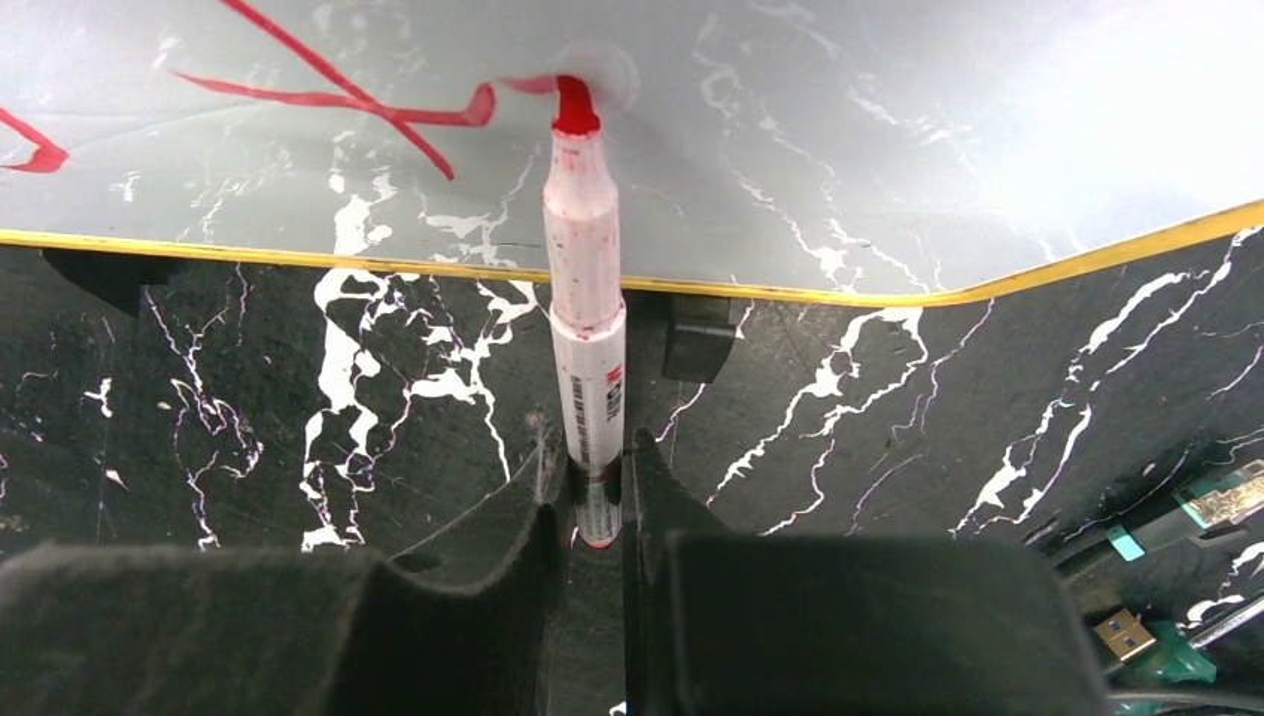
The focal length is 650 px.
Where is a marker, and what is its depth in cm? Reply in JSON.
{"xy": [582, 194], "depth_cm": 7.3}
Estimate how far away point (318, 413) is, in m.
0.200
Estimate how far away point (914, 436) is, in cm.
18.7
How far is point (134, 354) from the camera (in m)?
0.195
